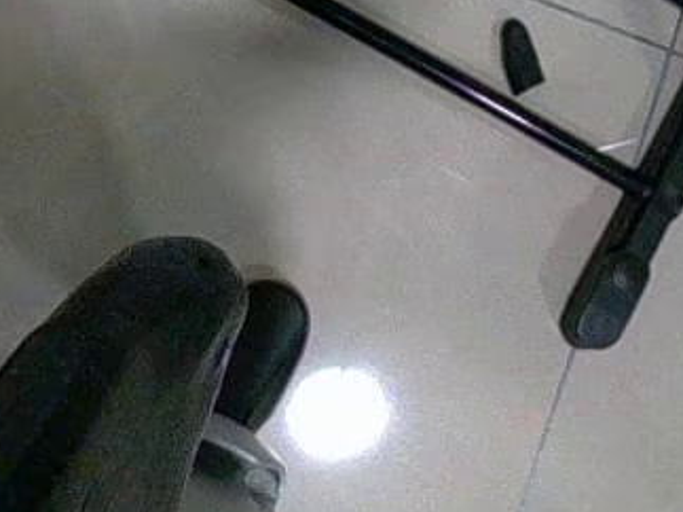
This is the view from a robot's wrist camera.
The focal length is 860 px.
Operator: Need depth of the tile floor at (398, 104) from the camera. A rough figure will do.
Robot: That's 64cm.
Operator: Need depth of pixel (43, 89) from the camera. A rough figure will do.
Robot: That's 64cm.
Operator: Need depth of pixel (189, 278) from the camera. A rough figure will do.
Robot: That's 10cm.
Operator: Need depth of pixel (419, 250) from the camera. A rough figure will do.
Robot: That's 65cm.
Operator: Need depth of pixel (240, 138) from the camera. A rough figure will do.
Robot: That's 64cm.
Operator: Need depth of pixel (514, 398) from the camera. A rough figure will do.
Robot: That's 66cm.
